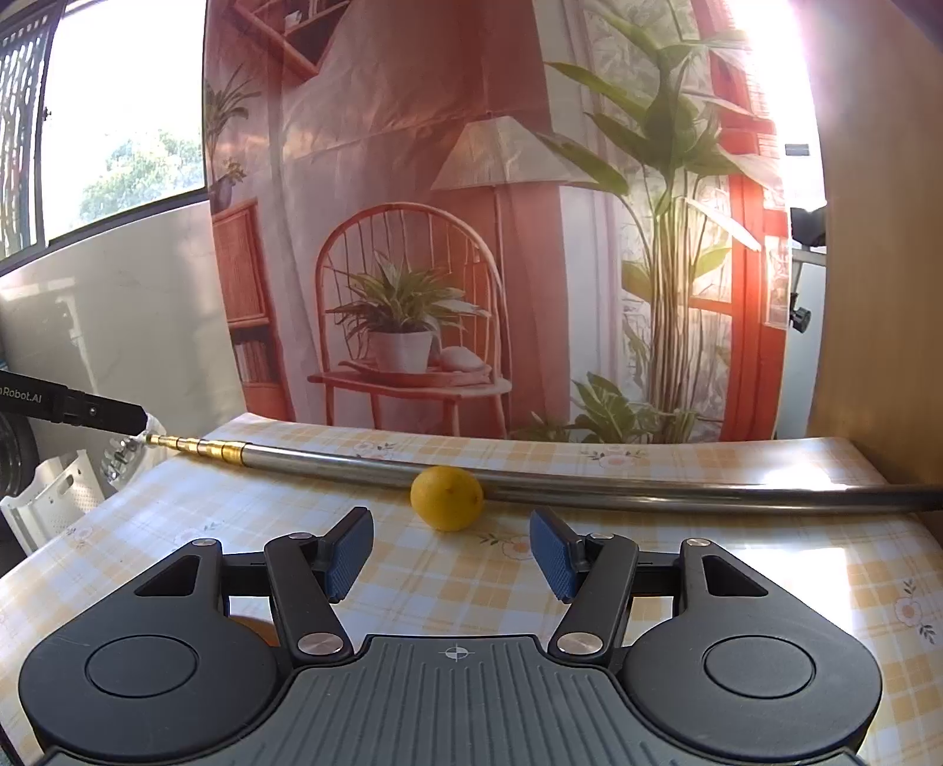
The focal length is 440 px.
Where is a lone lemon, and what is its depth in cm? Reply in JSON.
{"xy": [447, 498], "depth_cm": 34.2}
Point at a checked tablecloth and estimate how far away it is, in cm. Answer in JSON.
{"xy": [792, 552], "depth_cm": 25.9}
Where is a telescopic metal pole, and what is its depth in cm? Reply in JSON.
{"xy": [590, 481], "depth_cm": 36.2}
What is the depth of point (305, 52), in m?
0.666
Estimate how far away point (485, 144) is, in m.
0.641
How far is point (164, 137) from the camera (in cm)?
110.8
